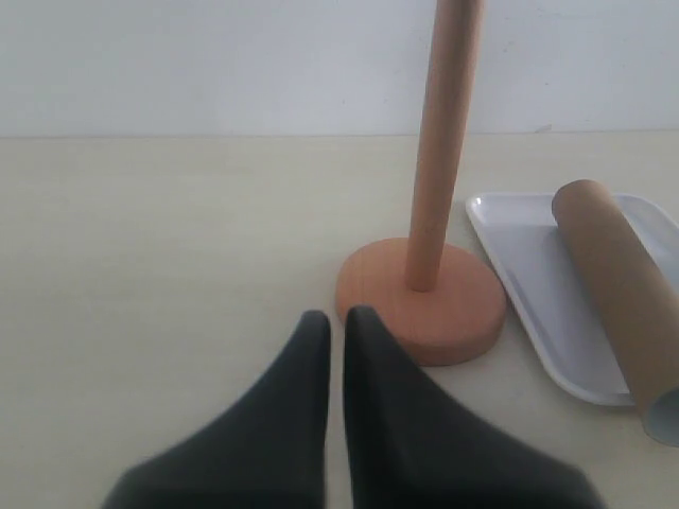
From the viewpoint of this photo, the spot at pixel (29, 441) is 30 cm away.
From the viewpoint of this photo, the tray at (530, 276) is 44 cm away.
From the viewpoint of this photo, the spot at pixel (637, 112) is 70 cm away.
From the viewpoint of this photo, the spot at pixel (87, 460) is 29 cm away.
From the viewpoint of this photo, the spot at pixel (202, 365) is 35 cm away.
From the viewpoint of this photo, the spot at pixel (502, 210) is 53 cm away.
